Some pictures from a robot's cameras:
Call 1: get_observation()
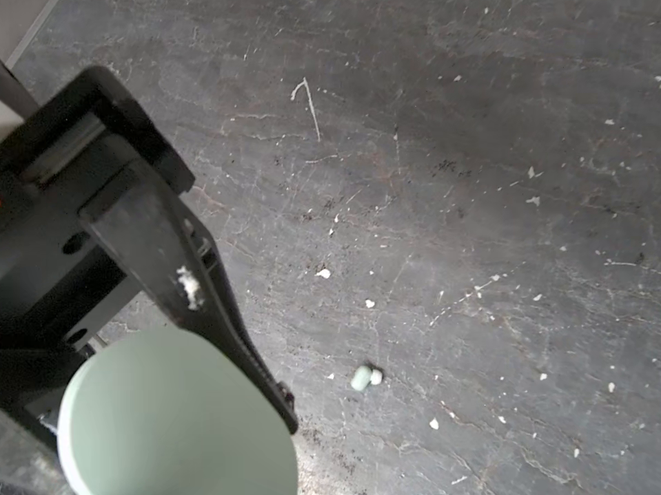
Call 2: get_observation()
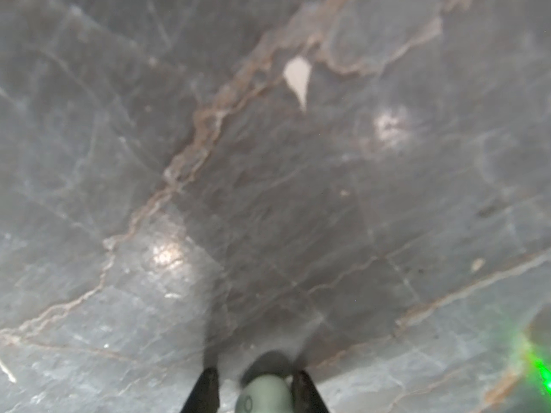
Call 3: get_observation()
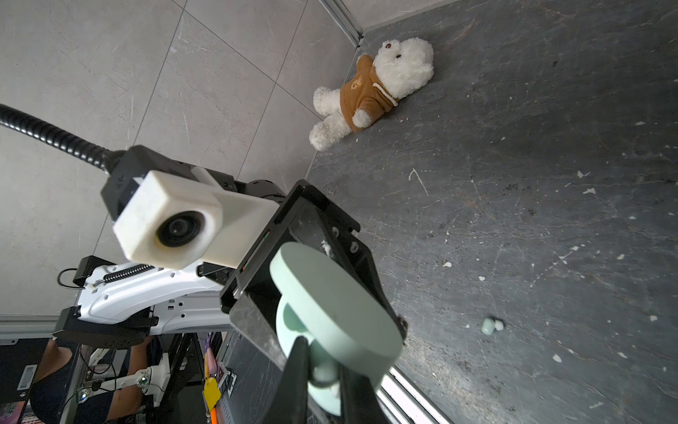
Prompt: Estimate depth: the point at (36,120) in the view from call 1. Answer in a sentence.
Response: The depth of the point at (36,120) in the view from call 1 is 12 cm.

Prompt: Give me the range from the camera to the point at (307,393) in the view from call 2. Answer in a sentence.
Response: By my estimate, the point at (307,393) in the view from call 2 is 8 cm from the camera.

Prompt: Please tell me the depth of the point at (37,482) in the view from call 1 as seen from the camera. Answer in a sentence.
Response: The point at (37,482) in the view from call 1 sits 11 cm from the camera.

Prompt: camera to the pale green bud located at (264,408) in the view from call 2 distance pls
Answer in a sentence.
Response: The image puts the pale green bud located at (264,408) in the view from call 2 at a depth of 8 cm.

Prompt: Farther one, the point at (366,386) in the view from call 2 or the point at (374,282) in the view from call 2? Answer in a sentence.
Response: Given the point at (366,386) in the view from call 2 and the point at (374,282) in the view from call 2, the farther one from the lens is the point at (366,386) in the view from call 2.

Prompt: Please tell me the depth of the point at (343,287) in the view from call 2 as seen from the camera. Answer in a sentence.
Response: The distance from the camera to the point at (343,287) in the view from call 2 is 8 cm.

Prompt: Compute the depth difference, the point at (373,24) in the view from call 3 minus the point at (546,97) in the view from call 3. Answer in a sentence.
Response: The depth of the point at (373,24) in the view from call 3 minus the depth of the point at (546,97) in the view from call 3 comes out to 38 cm.

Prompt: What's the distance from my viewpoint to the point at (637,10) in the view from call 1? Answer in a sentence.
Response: From the lens, the point at (637,10) in the view from call 1 is about 43 cm away.

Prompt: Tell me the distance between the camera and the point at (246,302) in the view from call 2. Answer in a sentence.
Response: Measured from the camera, the point at (246,302) in the view from call 2 is 8 cm away.

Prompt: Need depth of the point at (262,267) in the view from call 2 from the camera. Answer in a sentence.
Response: From where the picture was taken, the point at (262,267) in the view from call 2 is about 7 cm away.

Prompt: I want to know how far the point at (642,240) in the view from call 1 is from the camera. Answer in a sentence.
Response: The depth of the point at (642,240) in the view from call 1 is 39 cm.

